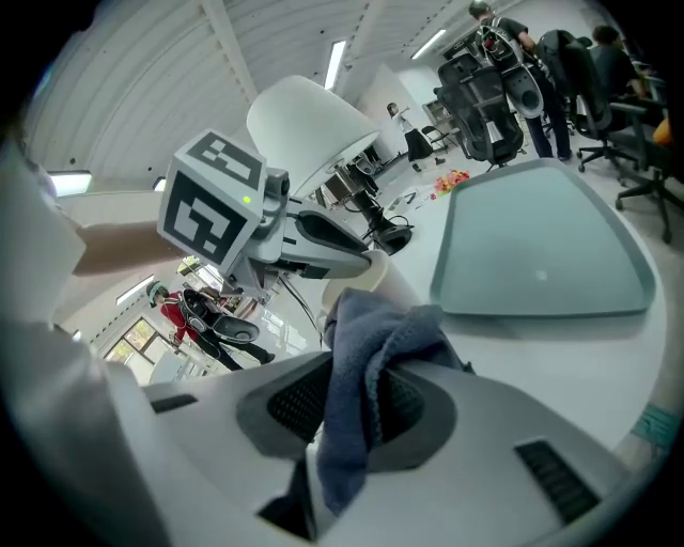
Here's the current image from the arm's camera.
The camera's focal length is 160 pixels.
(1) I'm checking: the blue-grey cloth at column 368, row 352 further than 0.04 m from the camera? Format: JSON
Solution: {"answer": true}
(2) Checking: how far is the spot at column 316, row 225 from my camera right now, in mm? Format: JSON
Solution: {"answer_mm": 181}
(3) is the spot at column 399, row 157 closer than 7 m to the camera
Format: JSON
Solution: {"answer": true}
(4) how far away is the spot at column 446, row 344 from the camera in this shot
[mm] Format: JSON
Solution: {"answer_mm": 91}
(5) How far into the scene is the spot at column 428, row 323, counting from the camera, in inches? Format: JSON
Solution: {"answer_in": 3.6}
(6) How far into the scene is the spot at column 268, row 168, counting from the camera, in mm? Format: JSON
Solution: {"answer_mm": 126}
